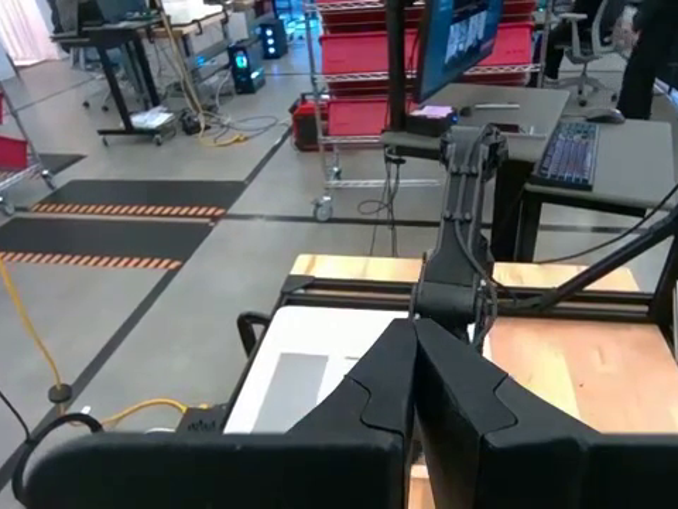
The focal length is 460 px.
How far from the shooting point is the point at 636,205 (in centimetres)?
104.9

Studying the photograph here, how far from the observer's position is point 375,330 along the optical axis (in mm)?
825

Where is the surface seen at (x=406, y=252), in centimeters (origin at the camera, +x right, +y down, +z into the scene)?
(38.0, -1.1, 254.3)

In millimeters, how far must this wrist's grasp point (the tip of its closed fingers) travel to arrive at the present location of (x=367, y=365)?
34

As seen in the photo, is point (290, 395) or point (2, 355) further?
point (2, 355)

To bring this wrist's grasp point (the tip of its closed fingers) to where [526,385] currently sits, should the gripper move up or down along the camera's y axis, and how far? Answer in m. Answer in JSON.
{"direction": "down", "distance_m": 0.198}

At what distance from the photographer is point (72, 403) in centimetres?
190.8

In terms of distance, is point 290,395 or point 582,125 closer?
point 290,395

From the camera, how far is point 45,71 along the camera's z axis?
6030mm

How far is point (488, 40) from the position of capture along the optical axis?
152.5cm

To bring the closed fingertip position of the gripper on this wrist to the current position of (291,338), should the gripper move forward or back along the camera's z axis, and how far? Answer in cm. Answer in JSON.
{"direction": "forward", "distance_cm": 71.8}

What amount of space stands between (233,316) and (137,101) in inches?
131.77

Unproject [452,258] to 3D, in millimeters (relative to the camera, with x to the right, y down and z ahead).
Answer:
(126, 4, 497)

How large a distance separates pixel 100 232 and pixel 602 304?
9.759 ft

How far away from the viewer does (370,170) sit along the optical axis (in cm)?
322.7

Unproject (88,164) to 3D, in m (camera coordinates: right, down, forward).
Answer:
(-2.058, -0.739, 3.947)

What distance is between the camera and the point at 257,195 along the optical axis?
325.7 cm

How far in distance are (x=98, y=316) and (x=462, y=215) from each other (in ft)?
7.494

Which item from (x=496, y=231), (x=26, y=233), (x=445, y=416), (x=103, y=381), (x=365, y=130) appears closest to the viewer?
(x=445, y=416)

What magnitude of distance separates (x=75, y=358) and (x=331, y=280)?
1.653 metres

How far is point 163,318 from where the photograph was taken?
227.4cm

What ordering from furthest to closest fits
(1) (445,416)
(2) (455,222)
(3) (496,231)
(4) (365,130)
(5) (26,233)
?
(5) (26,233) → (4) (365,130) → (3) (496,231) → (2) (455,222) → (1) (445,416)

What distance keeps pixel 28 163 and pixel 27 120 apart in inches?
71.36

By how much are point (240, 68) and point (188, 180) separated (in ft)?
7.866

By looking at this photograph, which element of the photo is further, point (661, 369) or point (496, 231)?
point (496, 231)

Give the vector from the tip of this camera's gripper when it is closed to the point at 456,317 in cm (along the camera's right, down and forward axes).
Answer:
(10.5, 4.6, 36.3)

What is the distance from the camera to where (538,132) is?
125.6 centimetres
